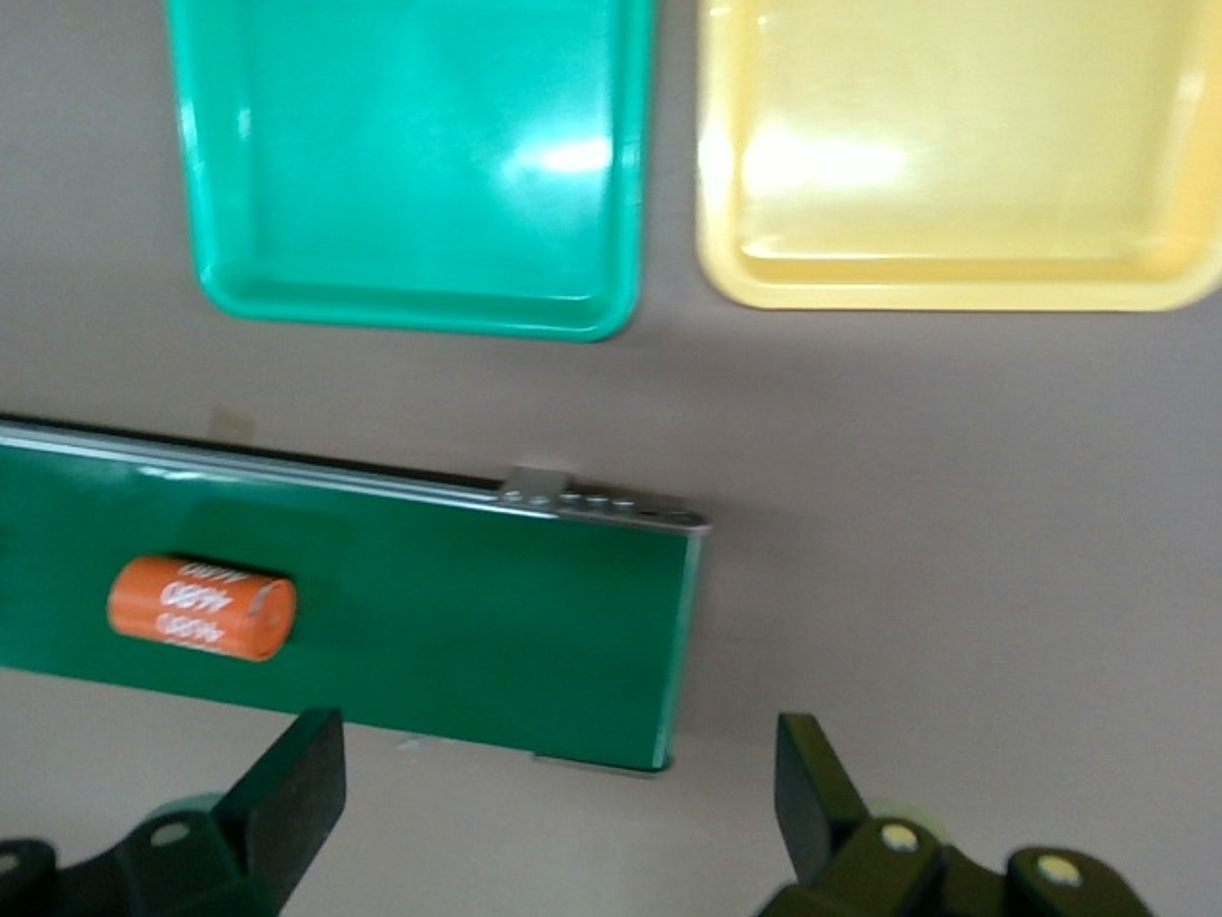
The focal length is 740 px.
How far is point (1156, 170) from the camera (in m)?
0.38
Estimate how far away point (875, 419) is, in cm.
42.6
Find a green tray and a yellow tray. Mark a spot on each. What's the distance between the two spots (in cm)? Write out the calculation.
Green tray: pixel (422, 163), depth ≈ 41.1 cm
Yellow tray: pixel (930, 153), depth ≈ 38.5 cm
Difference across the image ≈ 27.3 cm
Depth difference = 41.1 - 38.5 = 2.6 cm
Distance = √(difference across the image² + depth difference²) = √(27.3² + 2.6²) = 27.4 cm
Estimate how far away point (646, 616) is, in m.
0.41
